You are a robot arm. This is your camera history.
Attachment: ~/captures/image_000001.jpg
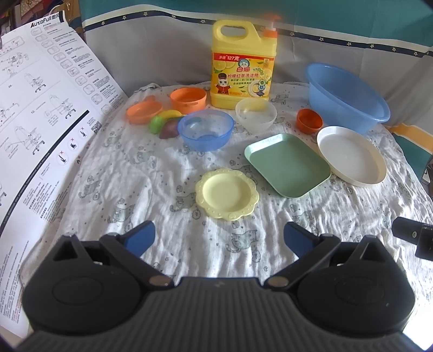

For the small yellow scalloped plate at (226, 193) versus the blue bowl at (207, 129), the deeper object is the blue bowl.
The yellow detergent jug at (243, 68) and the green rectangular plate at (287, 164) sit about 0.24 m from each other.
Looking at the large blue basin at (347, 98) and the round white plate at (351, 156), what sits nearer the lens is the round white plate.
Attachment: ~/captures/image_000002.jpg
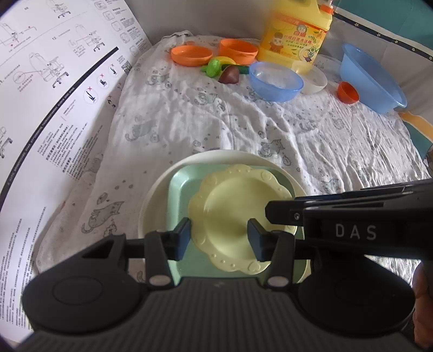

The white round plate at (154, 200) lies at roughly 0.20 m from the camera.
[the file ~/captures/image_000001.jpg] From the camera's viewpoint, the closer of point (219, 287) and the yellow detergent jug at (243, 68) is point (219, 287).
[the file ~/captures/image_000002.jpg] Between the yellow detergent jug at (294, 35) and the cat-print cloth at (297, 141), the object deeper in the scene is the yellow detergent jug.
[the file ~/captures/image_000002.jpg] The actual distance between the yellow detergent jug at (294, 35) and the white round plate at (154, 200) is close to 0.46 m.
